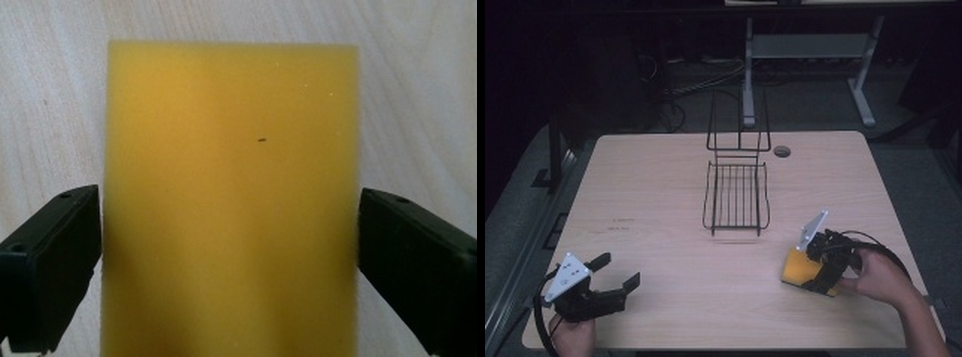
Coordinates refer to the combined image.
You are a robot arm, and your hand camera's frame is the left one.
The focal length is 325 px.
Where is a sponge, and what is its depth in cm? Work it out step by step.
Location: (230, 185)
Edges: (105, 198), (358, 203)
Apparent span = √((358 − 105)² + (203 − 198)²) = 253 px
Actual span ≈ 6.0 cm
Distance from the camera = focal length × actual span ÷ apparent span = 325 × 6.0 ÷ 253 = 7.7 cm
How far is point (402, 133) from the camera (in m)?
0.119
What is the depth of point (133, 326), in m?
0.076
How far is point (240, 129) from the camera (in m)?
0.075
